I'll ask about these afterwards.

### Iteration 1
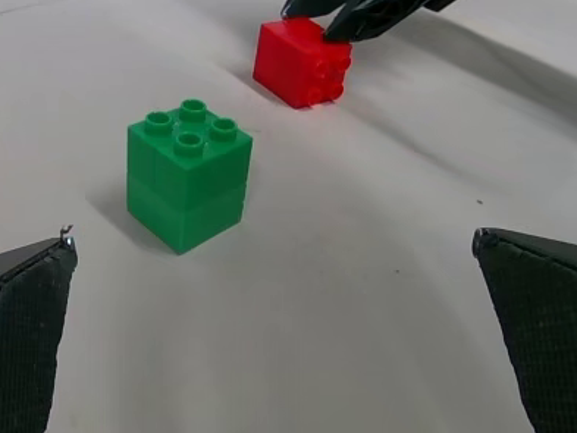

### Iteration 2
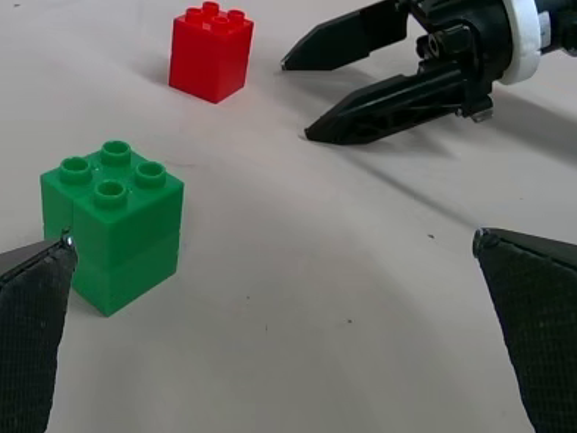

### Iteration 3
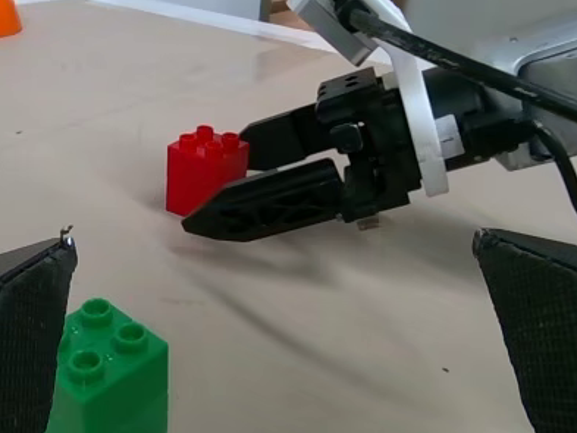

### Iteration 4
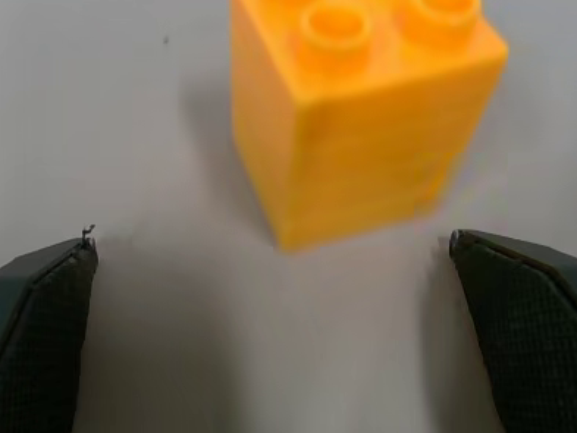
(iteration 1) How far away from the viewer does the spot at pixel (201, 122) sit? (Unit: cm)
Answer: The spot at pixel (201, 122) is at a depth of 19.8 cm.
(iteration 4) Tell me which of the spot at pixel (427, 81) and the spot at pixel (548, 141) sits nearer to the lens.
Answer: Of the spot at pixel (427, 81) and the spot at pixel (548, 141), the one in front from the camera's view is the spot at pixel (427, 81).
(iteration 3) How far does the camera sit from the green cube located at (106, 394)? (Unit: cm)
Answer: The green cube located at (106, 394) has a depth from the camera of 14.5 cm.
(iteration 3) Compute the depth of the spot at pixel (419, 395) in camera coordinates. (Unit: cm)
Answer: The camera is separated from the spot at pixel (419, 395) by 20.8 cm.
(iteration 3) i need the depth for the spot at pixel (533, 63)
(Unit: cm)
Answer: Measured from the camera, the spot at pixel (533, 63) is 24.4 cm away.
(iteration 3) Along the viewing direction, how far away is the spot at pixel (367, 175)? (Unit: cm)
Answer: Judging by eye, the spot at pixel (367, 175) is 25.3 cm from the camera.
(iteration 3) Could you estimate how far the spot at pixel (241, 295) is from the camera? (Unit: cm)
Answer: The camera sees the spot at pixel (241, 295) at a depth of 24.4 cm.
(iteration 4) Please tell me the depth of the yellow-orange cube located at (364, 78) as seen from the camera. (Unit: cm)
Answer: The estimated depth of the yellow-orange cube located at (364, 78) from the camera is 7.7 cm.
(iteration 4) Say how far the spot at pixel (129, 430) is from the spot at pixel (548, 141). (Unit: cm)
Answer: Taking depth into account, the spot at pixel (129, 430) and the spot at pixel (548, 141) are 9.3 cm apart.
